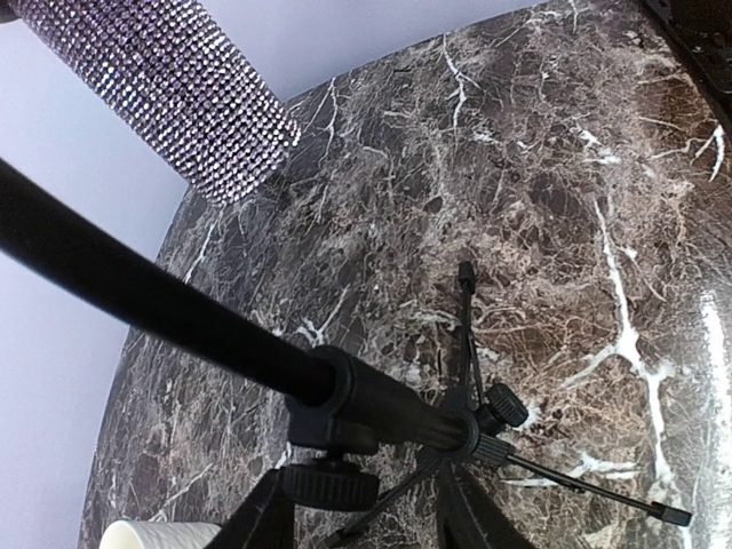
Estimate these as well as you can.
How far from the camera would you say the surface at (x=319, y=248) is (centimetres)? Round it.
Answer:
35
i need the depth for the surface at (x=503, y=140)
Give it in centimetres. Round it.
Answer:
29
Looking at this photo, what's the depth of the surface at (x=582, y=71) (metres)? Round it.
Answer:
0.28
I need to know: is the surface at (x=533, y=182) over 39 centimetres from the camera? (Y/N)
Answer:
N
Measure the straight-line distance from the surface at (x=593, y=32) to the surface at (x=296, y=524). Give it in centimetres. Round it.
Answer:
50
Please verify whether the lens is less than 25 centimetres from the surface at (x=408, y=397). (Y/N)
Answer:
Y
